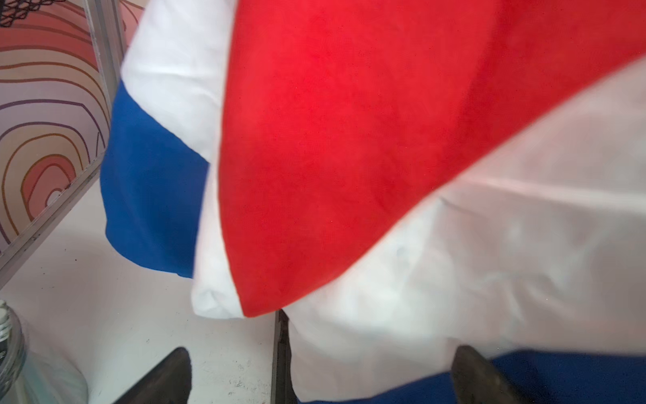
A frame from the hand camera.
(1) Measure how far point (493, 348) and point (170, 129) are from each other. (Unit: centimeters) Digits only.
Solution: 14.3
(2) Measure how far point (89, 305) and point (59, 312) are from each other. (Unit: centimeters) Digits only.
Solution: 2.6
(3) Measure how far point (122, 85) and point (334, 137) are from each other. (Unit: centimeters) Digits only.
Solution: 9.8
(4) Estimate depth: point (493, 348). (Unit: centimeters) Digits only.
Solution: 8.4
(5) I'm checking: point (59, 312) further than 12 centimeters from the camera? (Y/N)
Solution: Y
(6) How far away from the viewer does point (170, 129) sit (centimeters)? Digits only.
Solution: 11.6
